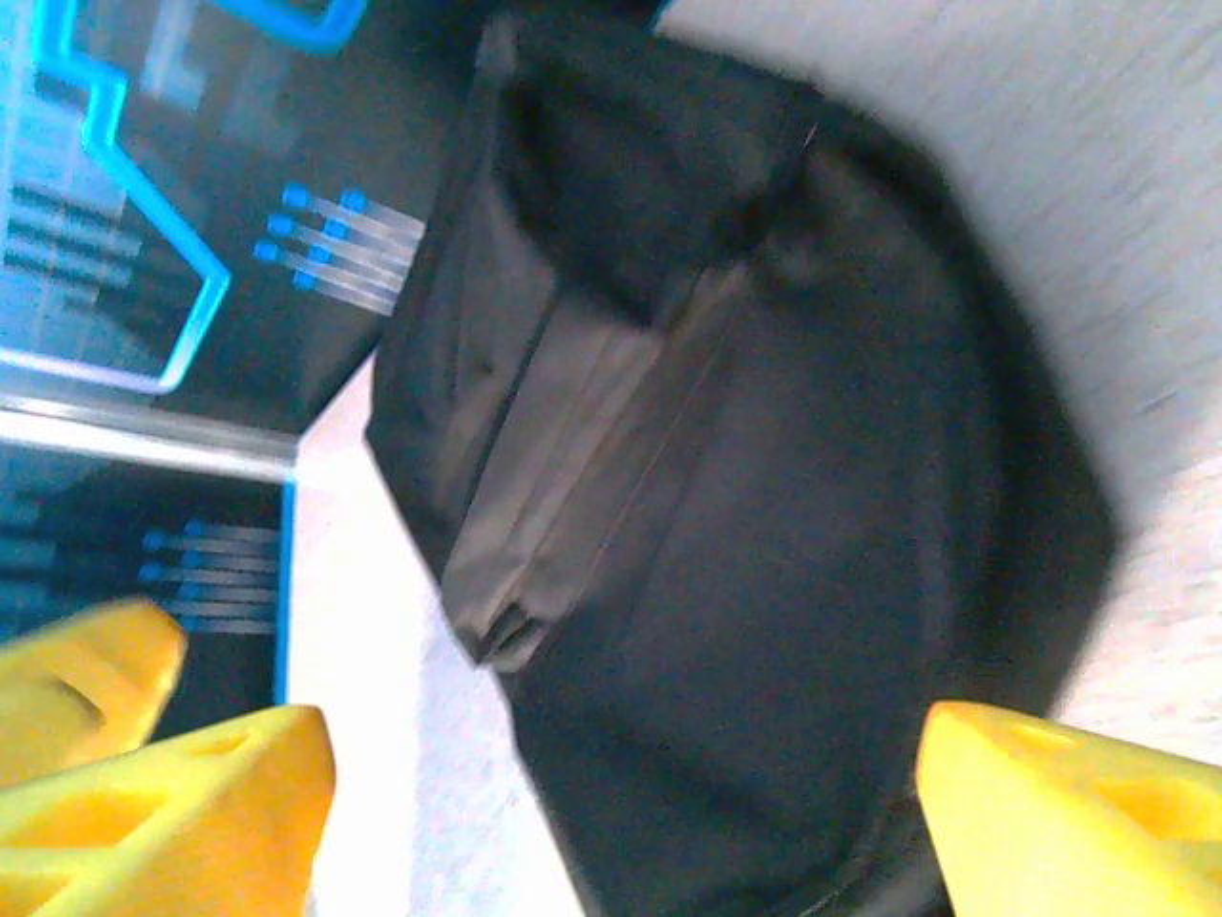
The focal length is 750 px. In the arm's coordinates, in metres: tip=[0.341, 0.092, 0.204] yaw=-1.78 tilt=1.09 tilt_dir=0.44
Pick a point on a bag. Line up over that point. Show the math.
Bag: pixel (764, 497)
Where the gripper would land: (1139, 724)
Offset right in the picture ≈ -0.084 m
Offset up in the picture ≈ 0.077 m
Picture right, in the arm's axes = (cos(yaw), sin(yaw)) = (cos(-1.78), sin(-1.78)) = (-0.208, -0.978)
Picture up, in the arm's axes = (-sin(yaw), cos(yaw)) = (0.978, -0.208)
Move = offset right * picture right + offset up * picture up = -0.084 * (-0.208, -0.978) + 0.077 * (0.978, -0.208) = (0.093, 0.066) m
Goal = tip + move = (0.341, 0.092) + (0.093, 0.066) = (0.434, 0.158) m
Distance to move = sqrt(0.093^2 + 0.066^2) = 0.114 m
Lined up before moving (within 0.02 m)? 0.114 >= 0.02, so no
